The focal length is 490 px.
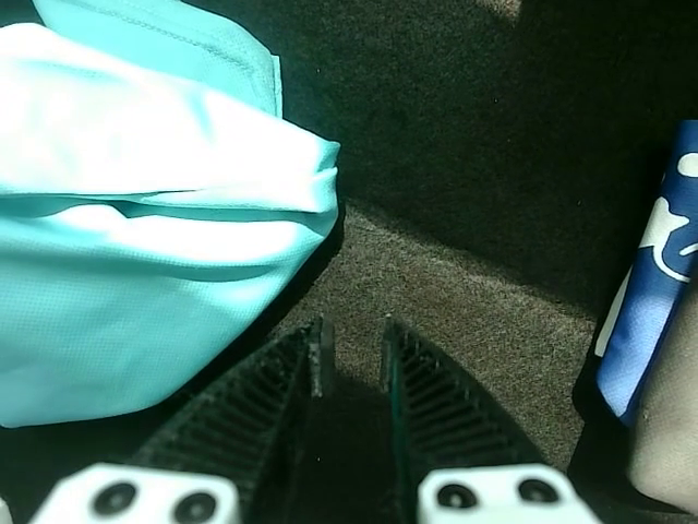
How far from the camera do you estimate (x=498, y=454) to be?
86 mm

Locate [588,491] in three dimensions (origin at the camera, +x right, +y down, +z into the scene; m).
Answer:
(0.132, 0.127, 0.269)

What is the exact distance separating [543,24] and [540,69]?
0.019m

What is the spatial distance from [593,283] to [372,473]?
0.502 feet

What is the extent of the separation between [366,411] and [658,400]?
0.439ft

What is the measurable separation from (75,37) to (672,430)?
0.303 m

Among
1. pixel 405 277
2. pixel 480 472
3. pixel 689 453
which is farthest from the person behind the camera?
pixel 405 277

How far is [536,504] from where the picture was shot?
0.074 m

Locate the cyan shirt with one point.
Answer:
[143, 241]

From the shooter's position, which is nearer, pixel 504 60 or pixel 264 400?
pixel 264 400

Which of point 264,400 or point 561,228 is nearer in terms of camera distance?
point 264,400

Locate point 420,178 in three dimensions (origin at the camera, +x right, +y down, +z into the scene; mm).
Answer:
(37, -38, 241)

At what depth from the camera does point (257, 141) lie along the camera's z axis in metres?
0.207

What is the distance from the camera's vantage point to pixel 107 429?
272mm

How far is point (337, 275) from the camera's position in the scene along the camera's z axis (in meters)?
0.251

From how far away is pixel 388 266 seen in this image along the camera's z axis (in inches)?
9.81

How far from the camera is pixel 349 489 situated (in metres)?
0.274

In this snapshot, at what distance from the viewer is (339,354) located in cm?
26.0
